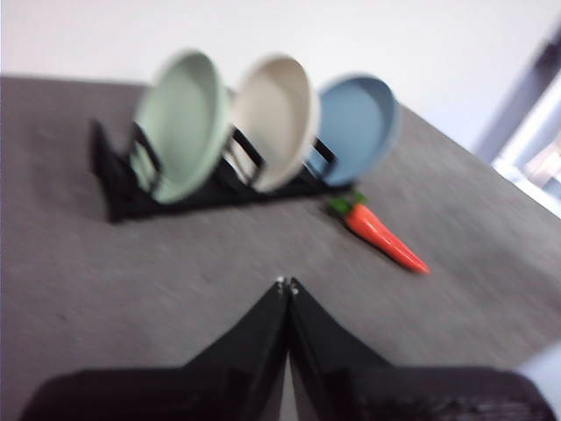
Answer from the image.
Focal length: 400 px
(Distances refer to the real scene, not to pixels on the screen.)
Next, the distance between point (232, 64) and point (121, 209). 0.536 m
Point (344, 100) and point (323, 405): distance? 0.657 m
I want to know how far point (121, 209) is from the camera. 0.480 m
